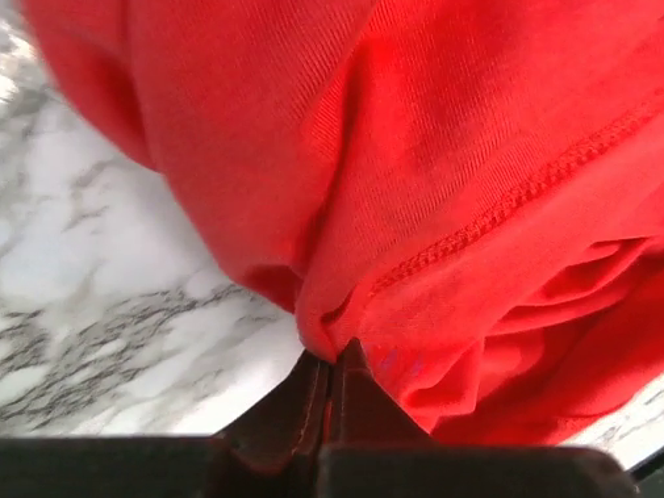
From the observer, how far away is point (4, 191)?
11.1 centimetres

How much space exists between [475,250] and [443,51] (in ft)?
0.144

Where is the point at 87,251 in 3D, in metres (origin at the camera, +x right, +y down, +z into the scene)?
(-0.057, 0.001, 0.124)

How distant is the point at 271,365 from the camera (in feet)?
0.532

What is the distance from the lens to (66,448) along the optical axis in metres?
0.034

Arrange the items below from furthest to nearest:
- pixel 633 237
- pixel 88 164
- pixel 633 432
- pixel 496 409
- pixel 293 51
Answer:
pixel 633 432 > pixel 496 409 > pixel 633 237 > pixel 88 164 > pixel 293 51

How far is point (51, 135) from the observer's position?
10.7cm

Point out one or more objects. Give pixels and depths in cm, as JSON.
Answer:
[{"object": "garment", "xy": [487, 197], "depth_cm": 11.0}]

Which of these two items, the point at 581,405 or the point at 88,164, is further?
the point at 581,405

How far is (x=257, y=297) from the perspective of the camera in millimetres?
144

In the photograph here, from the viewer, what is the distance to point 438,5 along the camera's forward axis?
0.309 feet

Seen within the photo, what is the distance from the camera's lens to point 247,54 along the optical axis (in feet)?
0.299

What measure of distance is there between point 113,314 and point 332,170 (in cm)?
7.3

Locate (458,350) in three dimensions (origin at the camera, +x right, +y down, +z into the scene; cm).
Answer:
(3.7, 2.9, 14.6)

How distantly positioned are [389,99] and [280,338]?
0.274ft

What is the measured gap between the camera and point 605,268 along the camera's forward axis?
0.155 metres

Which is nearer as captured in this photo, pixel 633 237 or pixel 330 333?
pixel 330 333
